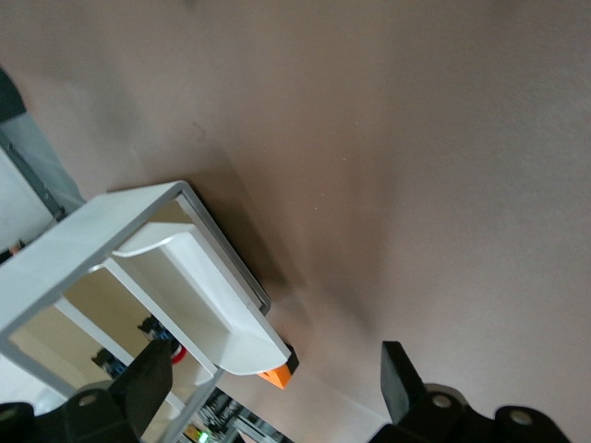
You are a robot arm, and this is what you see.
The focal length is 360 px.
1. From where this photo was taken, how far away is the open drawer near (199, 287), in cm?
Close to 53.1 cm.
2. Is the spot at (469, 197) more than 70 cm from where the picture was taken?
no
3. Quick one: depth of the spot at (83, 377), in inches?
18.0 in, roughly.
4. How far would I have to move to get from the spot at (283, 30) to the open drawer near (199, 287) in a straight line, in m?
The distance is about 0.374 m.
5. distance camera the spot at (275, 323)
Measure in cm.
The depth is 69.6 cm.
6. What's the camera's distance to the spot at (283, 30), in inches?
Approximately 11.4 in.
